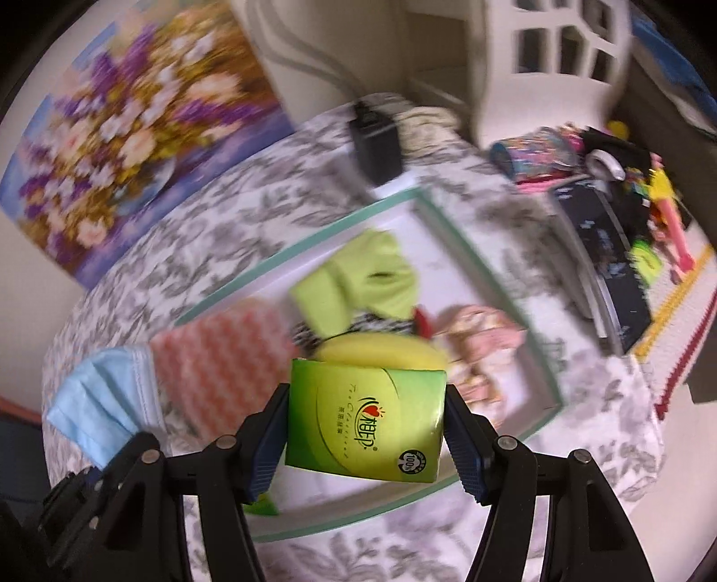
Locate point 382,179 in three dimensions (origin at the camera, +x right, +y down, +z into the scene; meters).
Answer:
(0.019, -0.131, 0.242)

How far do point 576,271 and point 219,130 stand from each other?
510 millimetres

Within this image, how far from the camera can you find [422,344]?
0.150 meters

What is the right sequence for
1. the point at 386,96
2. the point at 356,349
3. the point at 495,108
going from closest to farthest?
1. the point at 356,349
2. the point at 495,108
3. the point at 386,96

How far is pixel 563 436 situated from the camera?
0.161m

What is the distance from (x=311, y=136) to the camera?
0.360m

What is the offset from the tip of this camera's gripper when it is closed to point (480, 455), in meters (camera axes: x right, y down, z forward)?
(0.033, 0.005, -0.061)

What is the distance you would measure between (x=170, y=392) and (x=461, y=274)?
10.35 inches

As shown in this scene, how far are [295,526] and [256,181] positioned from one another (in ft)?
1.369

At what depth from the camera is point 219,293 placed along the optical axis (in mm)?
247

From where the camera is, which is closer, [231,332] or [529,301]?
[231,332]

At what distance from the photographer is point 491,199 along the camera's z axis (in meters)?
0.253

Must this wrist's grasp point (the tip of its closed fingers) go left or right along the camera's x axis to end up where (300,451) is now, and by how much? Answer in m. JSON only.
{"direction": "left", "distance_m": 0.025}

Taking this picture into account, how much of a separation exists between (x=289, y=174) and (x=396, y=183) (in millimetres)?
169

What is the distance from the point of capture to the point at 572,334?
188 mm

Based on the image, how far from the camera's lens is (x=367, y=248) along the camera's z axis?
0.632 feet

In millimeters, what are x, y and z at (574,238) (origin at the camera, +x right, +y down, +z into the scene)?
(170, -62, 168)

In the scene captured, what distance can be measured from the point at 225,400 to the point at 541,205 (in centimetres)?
36.4

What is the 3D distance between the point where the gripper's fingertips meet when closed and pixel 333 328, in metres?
0.060

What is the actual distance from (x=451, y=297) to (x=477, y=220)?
9.1 centimetres

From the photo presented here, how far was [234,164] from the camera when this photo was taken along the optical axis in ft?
1.242

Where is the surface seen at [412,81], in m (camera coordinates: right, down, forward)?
(0.096, -0.457, 0.386)

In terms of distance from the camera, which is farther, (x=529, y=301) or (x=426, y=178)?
(x=426, y=178)

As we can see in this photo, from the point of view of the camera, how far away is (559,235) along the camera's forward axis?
8.23 inches

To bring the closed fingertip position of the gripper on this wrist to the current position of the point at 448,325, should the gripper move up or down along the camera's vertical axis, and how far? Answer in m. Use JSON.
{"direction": "up", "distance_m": 0.029}

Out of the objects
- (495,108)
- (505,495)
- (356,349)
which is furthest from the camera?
(495,108)

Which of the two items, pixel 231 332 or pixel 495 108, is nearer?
pixel 231 332
